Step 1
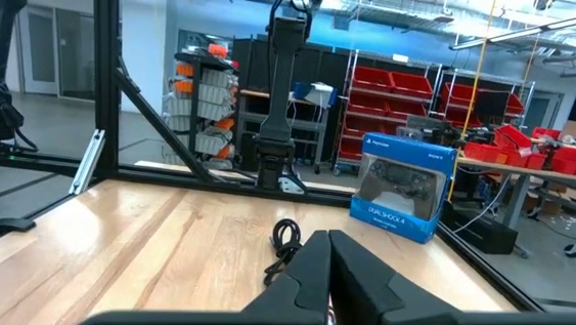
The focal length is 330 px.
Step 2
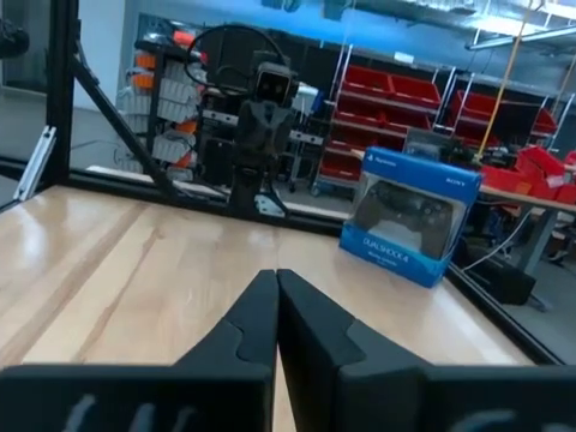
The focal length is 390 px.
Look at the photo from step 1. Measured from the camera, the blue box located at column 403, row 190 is 65.1 cm away.
